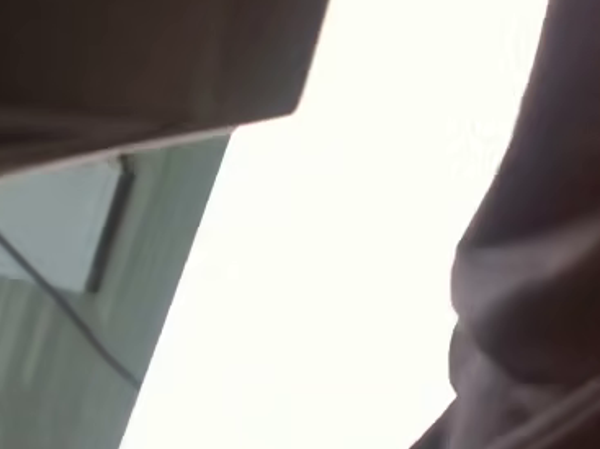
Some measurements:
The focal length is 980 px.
the spot at column 389, row 8 z-depth (cm): 41.8
depth reading for the spot at column 327, row 204 (cm): 42.7
sensor-to-spot at column 463, row 40 distance (cm): 35.8
the spot at column 389, row 8–the spot at column 474, row 177 distance (cm): 11.9
farther from camera (the spot at column 291, row 244 vs the spot at column 474, row 177): spot at column 291, row 244
depth at the spot at column 407, row 144 (cm): 37.6
